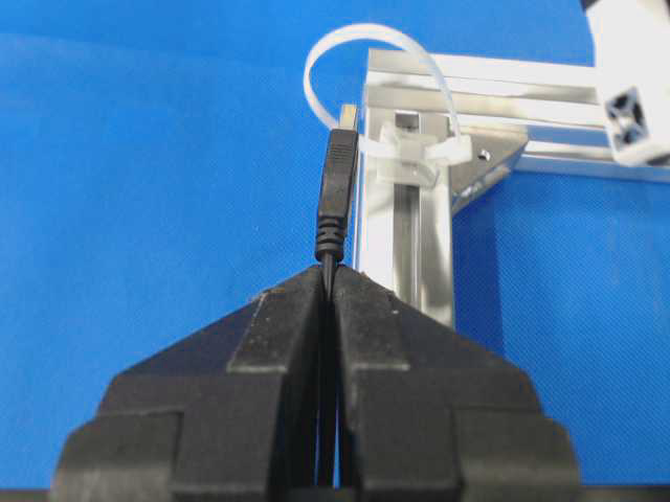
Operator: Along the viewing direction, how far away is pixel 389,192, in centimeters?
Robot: about 22 cm
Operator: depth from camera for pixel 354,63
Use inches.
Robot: about 11 in
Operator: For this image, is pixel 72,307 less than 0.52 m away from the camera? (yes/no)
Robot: yes
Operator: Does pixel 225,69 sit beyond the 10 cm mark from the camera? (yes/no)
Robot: yes
